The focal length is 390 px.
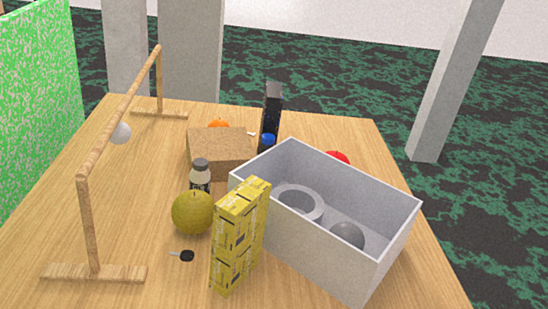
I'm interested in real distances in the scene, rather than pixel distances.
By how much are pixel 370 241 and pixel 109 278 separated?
1.578 feet

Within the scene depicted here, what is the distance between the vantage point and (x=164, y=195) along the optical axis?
817 mm

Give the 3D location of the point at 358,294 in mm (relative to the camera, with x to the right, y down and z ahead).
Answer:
(134, 222, 626)

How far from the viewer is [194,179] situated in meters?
0.766

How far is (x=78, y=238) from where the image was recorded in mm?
691

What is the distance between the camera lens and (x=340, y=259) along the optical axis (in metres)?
0.622

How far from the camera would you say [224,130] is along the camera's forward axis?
0.953 metres

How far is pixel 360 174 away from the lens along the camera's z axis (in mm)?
776

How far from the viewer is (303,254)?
0.670 meters

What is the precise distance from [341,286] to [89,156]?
0.441m

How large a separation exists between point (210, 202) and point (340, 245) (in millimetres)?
252

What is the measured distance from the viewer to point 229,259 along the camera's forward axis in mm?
582

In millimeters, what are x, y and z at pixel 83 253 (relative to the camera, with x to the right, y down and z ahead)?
(-328, 169, 667)

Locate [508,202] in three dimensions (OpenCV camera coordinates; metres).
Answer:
(1.488, 0.305, 2.495)

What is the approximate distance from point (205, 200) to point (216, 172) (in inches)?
6.12

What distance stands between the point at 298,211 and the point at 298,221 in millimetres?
182

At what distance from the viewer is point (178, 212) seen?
0.696 metres

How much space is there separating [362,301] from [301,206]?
0.823 ft
